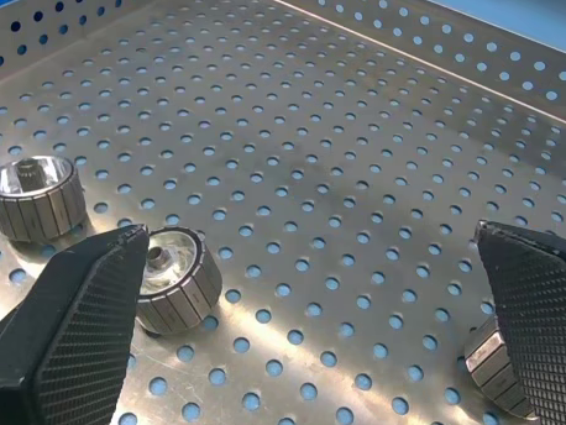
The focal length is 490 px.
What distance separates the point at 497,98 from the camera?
1.165 ft

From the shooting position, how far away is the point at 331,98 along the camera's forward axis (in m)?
0.329

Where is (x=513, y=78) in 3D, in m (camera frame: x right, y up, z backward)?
(0.162, 0.095, -0.347)

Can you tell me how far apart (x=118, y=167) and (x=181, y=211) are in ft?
0.157

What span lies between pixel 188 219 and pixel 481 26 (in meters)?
0.244

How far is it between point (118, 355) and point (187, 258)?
0.114 meters

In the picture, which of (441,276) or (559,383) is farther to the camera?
(441,276)

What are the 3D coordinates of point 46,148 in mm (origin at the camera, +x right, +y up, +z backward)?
(-133, 36, -265)

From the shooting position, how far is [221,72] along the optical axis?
0.332 meters

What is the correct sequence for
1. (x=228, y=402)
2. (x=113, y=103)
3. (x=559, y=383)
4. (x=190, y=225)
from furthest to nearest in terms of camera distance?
1. (x=113, y=103)
2. (x=190, y=225)
3. (x=228, y=402)
4. (x=559, y=383)

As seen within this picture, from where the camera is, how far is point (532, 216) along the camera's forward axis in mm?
280

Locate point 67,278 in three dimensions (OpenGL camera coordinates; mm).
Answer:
(-32, -10, -72)

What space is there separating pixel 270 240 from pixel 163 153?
84 millimetres

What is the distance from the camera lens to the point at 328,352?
0.211 meters

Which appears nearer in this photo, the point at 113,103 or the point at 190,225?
the point at 190,225

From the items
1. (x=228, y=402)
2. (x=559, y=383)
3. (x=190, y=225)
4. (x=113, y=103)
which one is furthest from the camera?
(x=113, y=103)

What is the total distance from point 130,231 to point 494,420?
0.176 metres

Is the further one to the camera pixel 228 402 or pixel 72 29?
pixel 72 29

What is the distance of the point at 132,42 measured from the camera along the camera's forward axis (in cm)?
34.1

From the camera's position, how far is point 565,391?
79mm

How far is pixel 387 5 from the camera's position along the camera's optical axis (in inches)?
14.17

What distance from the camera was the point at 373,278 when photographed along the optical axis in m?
0.240

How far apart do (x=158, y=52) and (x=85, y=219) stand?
0.155 meters
